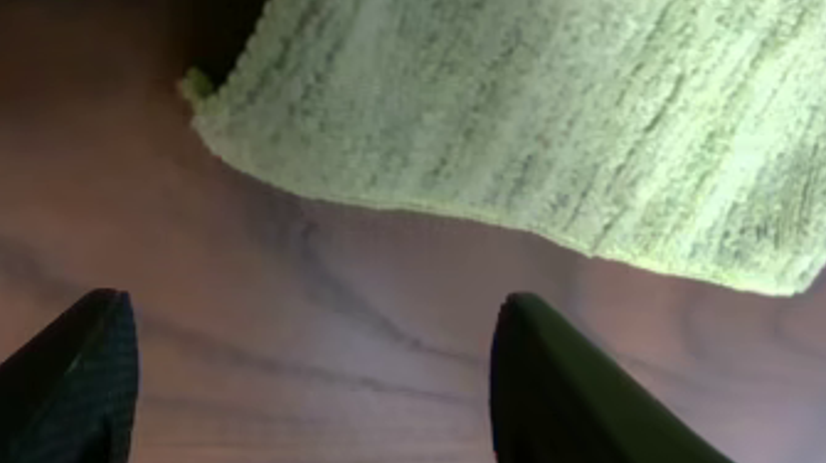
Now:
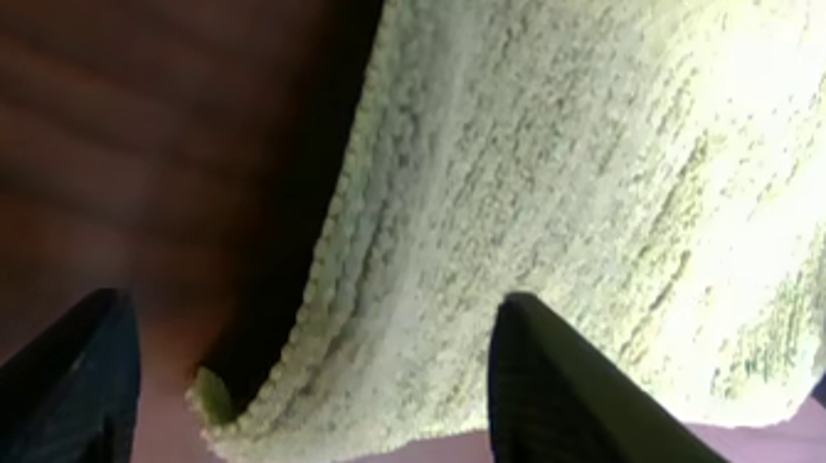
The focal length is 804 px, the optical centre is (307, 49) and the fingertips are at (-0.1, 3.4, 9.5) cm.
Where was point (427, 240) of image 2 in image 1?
out of view
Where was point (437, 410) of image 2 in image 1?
[424, 178]
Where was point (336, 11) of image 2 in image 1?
out of view
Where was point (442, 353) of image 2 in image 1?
[427, 116]
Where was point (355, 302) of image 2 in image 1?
out of view
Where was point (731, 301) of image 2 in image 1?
[738, 156]
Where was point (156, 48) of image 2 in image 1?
out of view
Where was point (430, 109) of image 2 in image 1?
out of view
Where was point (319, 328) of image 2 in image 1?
[289, 6]
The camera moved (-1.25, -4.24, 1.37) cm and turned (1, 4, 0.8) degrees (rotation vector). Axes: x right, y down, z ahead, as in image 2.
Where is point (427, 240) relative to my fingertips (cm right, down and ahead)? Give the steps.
In image 1: out of view, so can't triangulate
Depth ≈ 12.9 cm
Right of the camera = (x - centre x) × depth / focal length = (427 - 307) × 12.9 / 804 = 1.9 cm
Down from the camera = (y - centre y) × depth / focal length = (240 - 49) × 12.9 / 804 = 3.1 cm
From the fingertips = (right, down, depth) - fingertips = (1.9, 3.1, 12.9) - (-0.1, 3.4, 9.5) = (2.0, -0.3, 3.4) cm
Is that point where the fingertips would close? no
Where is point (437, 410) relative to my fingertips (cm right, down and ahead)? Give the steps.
In image 1: (424, 178)
Lens distortion: small
Without the rotation = (424, 178) rotated by (-1, -4, -0.8) degrees = (369, 190)
Disparity in y = 190 - 410 = -220 px
Pixels from centre = 190 - 49 = 141 px
Depth = (focal length × move down - pixels from centre × move ahead) / disparity = (804 × (-4.24) - 141 × 1.37) / (-220) = (-3408.96 - 193.17) / (-220) = -3602.13 / (-220) = 16.4 cm
Right of the camera = (x - centre x) × depth / focal length = (437 - 307) × 16.4 / 804 = 2.7 cm
Down from the camera = (y - centre y) × depth / focal length = (410 - 49) × 16.4 / 804 = 7.4 cm
From the fingertips = (right, down, depth) - fingertips = (2.7, 7.4, 16.4) - (-0.1, 3.4, 9.5) = (2.8, 4.0, 6.9) cm
Is that point where the fingertips would close? no
